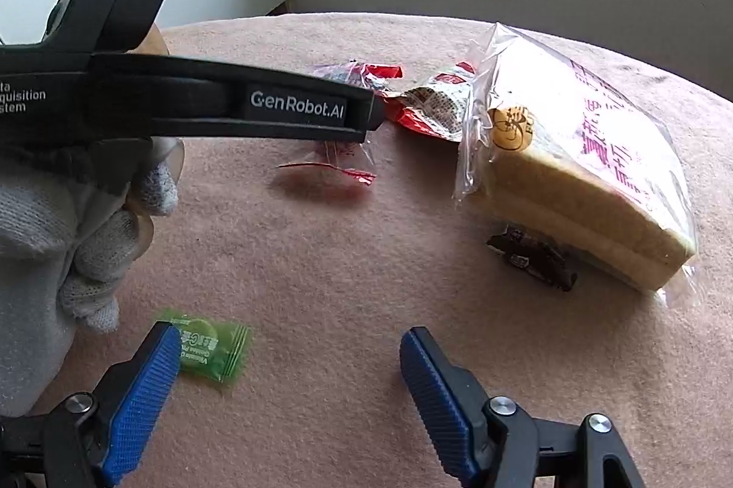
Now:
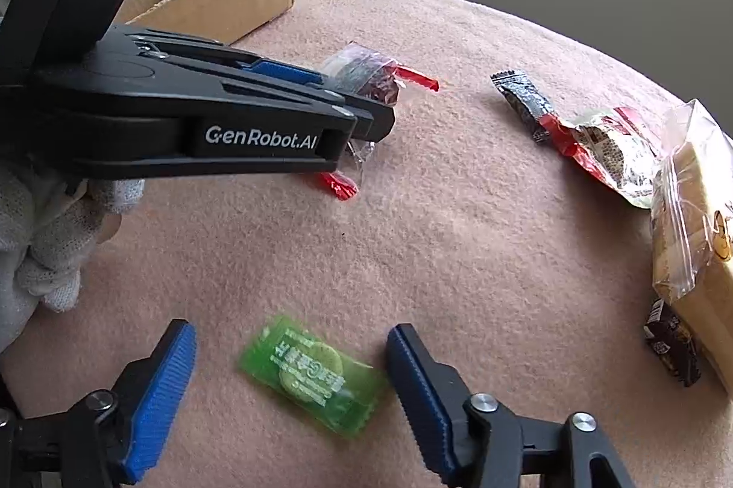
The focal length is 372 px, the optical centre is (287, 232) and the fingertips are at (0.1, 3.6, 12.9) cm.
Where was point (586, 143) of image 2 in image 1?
[414, 105]
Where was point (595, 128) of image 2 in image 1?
[421, 88]
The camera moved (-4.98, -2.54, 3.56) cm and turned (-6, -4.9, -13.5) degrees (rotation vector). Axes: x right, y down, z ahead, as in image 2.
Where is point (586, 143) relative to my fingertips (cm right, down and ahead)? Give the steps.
Same point in image 1: (414, 105)
Lens distortion: too large to triangulate
Estimated depth ≈ 14.2 cm
Right of the camera ≈ 15.5 cm
Down from the camera ≈ -4.6 cm
Offset = (right, down, depth) − fingertips = (15.5, -4.6, 14.2) − (0.1, 3.6, 12.9) = (15.4, -8.2, 1.3) cm
Would the fingertips close on that exact spot? no
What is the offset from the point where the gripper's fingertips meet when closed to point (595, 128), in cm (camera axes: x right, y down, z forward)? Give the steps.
Same point in image 1: (421, 88)
Lens distortion: too large to triangulate
Estimated depth ≈ 13.9 cm
Right of the camera ≈ 16.2 cm
Down from the camera ≈ -5.5 cm
Offset = (right, down, depth) − fingertips = (16.2, -5.5, 13.9) − (0.1, 3.6, 12.9) = (16.1, -9.1, 1.0) cm
Would the fingertips close on that exact spot? no
